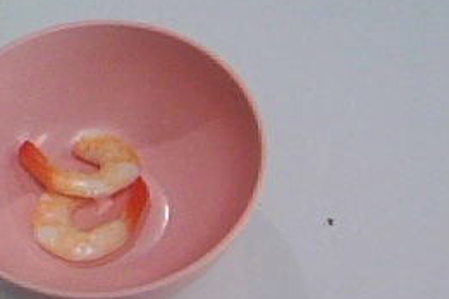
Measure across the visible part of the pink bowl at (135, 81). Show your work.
True size ~ 12.4 cm
Edges: (51, 295), (141, 25)
Size in pixels = sqrt((141 - 51)**2 + (295 - 25)**2) = 285 px
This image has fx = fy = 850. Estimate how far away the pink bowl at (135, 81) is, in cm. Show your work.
Distance = focal length * true size / size in pixels = 850 * 12.4 / 285 = 37.0 cm
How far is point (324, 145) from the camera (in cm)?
41.1
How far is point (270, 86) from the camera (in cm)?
43.1
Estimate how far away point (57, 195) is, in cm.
37.5
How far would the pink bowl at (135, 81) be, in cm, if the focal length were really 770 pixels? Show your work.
Distance = focal length * true size / size in pixels = 770 * 12.4 / 285 = 33.5 cm
